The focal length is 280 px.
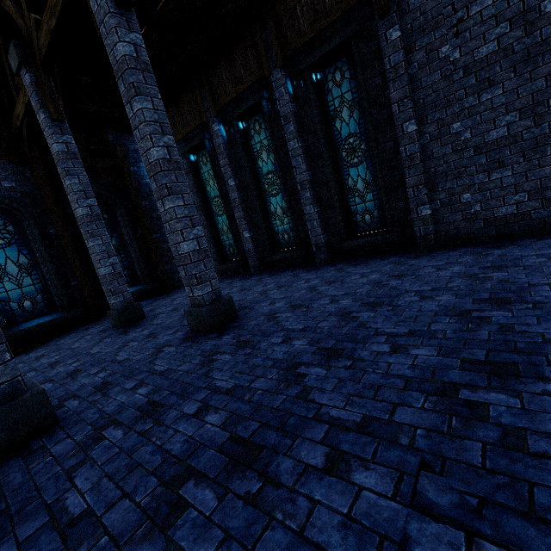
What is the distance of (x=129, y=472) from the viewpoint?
7.25 feet

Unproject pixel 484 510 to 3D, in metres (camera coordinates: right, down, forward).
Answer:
(1.01, 1.13, 1.33)

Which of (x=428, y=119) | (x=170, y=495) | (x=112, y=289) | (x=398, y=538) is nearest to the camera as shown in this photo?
(x=398, y=538)

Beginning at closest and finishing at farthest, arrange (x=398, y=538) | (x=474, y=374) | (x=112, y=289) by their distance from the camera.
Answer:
(x=398, y=538)
(x=474, y=374)
(x=112, y=289)

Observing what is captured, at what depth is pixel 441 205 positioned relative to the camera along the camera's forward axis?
6.46 metres

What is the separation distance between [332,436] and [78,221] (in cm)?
823

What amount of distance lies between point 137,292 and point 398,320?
1059 cm

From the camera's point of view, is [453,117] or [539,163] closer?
[539,163]

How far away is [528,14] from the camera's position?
15.9 feet

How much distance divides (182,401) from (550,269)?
515 cm

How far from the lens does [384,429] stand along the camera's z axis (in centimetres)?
195

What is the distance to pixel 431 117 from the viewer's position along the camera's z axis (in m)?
6.08

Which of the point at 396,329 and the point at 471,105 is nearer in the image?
the point at 396,329

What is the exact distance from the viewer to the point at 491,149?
5656 mm

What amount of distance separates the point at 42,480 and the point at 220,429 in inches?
62.9

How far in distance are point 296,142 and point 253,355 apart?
6.72 m

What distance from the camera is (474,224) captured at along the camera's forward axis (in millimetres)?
6188

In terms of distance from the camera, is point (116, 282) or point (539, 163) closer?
point (539, 163)

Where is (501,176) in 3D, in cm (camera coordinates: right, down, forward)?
(467, -204, 569)

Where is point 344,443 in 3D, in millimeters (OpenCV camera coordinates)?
(483, 1174, 1921)

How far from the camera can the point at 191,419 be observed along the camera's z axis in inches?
105

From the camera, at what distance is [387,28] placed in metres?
6.03

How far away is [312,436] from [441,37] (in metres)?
7.66
